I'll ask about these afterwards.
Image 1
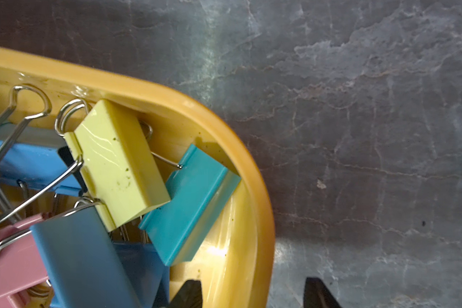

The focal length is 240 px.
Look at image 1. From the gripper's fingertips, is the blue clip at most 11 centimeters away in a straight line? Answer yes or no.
yes
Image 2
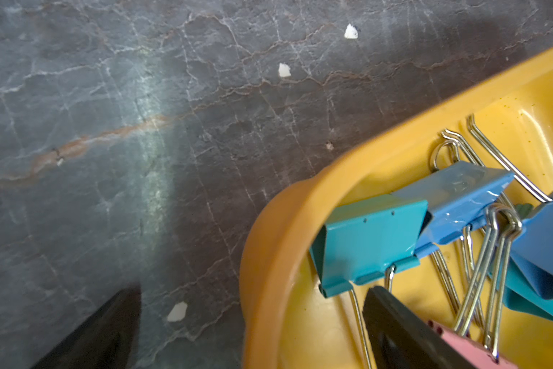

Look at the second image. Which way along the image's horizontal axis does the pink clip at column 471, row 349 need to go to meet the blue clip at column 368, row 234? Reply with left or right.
left
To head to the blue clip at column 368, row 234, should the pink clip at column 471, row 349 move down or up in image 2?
up
